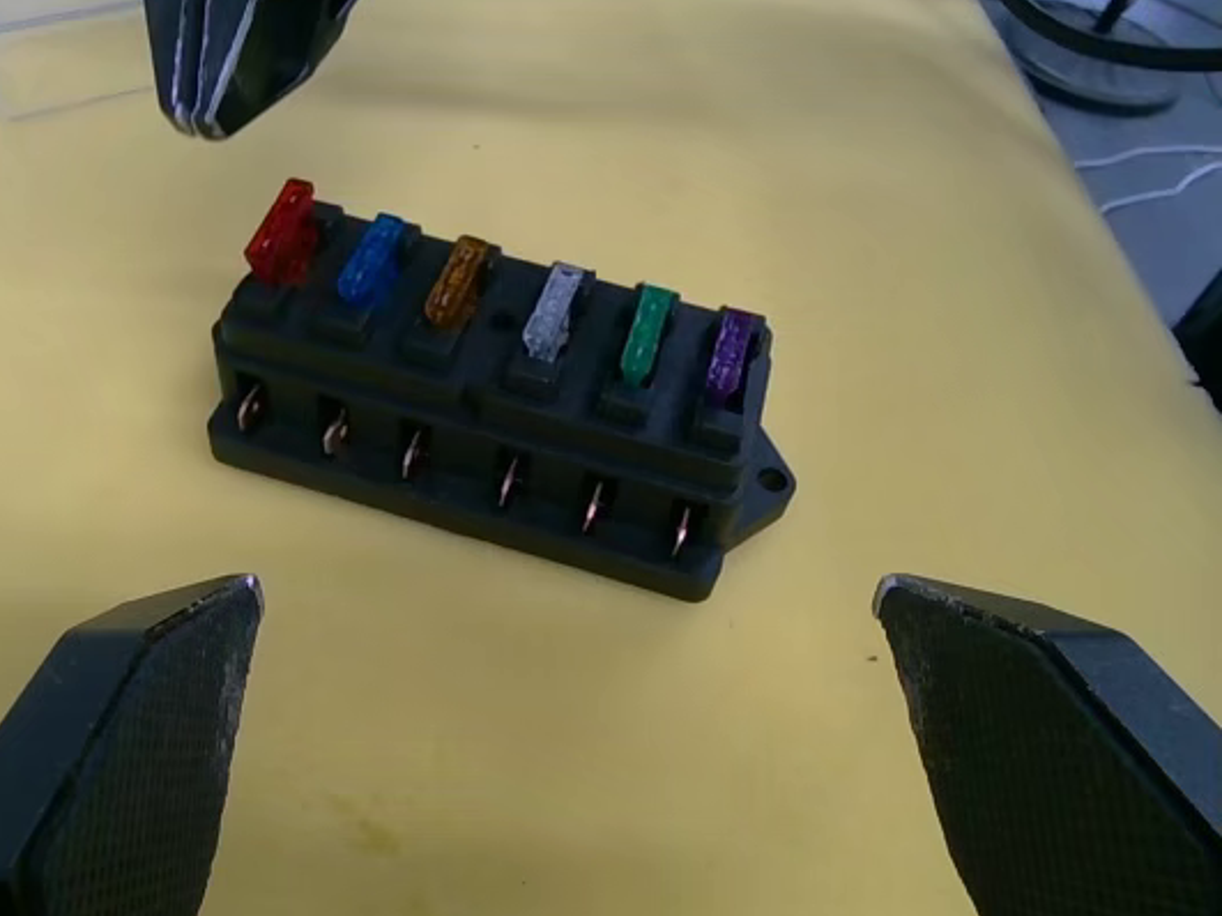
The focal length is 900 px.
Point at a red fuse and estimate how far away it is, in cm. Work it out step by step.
Location: (284, 229)
Edges: (265, 219), (314, 248)
Apparent size = √((314 - 265)² + (248 - 219)²) = 57 px
Real size ≈ 1.0 cm
Distance from the camera = focal length × real size / apparent size = 900 × 1.0 / 57 = 15.8 cm
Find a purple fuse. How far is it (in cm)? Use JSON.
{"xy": [732, 350], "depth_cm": 14.9}
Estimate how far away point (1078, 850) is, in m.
0.068
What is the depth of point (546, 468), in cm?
15.5
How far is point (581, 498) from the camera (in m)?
0.157
